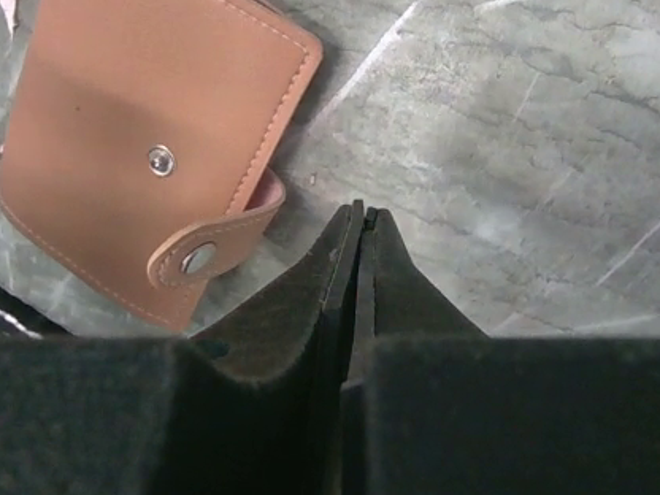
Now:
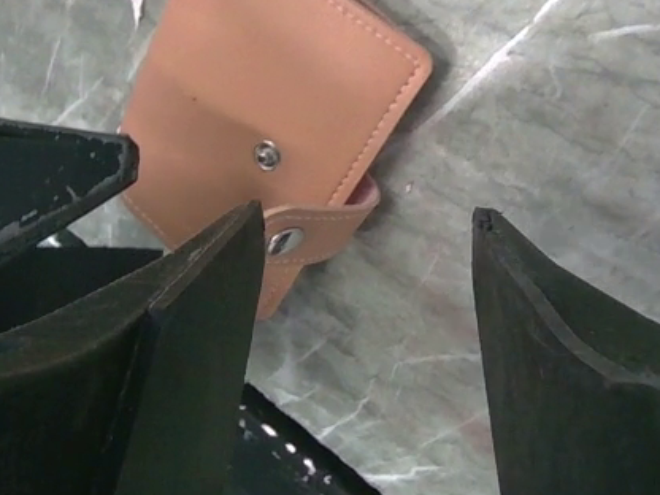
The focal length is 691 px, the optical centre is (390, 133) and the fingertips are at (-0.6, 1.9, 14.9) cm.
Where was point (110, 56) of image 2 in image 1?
out of view
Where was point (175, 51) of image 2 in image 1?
[53, 60]
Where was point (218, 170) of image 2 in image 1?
[112, 183]
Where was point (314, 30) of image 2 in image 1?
[197, 26]
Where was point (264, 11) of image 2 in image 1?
[141, 9]
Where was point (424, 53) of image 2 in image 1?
[313, 39]
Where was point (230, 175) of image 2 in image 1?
[126, 187]
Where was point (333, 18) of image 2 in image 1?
[216, 10]
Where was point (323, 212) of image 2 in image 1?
[233, 221]
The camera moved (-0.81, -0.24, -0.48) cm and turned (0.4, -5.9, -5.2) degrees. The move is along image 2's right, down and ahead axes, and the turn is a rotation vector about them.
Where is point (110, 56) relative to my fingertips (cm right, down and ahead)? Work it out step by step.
Match in image 1: out of view, so can't triangulate
Depth: about 24.4 cm
Right of the camera = (x - centre x) * depth / focal length = (110 - 390) * 24.4 / 691 = -9.9 cm
Down from the camera = (y - centre y) * depth / focal length = (56 - 133) * 24.4 / 691 = -2.7 cm
From the fingertips = (right, down, depth) - fingertips = (-9.9, -2.7, 24.4) - (-0.6, 1.9, 14.9) = (-9.3, -4.6, 9.5) cm
Between the fingers? no
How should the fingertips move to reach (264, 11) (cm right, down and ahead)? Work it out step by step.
Match in image 1: (141, 9)
Lens distortion: small
Corrected for the turn = (141, 9) rotated by (-0.4, 5.9, 5.2) degrees = (230, -1)
Parallax in x = 230 - 264 = -34 px
Pixels from centre = 230 - 390 = -160 px
Depth = (focal length * move right - pixels from centre * move ahead) / parallax = (691 * (-0.81) - (-160) * (-0.48)) / (-34) = (-559.71 - 76.8) / (-34) = -636.51 / (-34) = 18.7 cm
Right of the camera = (x - centre x) * depth / focal length = (264 - 390) * 18.7 / 691 = -3.4 cm
Down from the camera = (y - centre y) * depth / focal length = (11 - 133) * 18.7 / 691 = -3.3 cm
From the fingertips = (right, down, depth) - fingertips = (-3.4, -3.3, 18.7) - (-0.6, 1.9, 14.9) = (-2.8, -5.2, 3.8) cm
Between the fingers? no
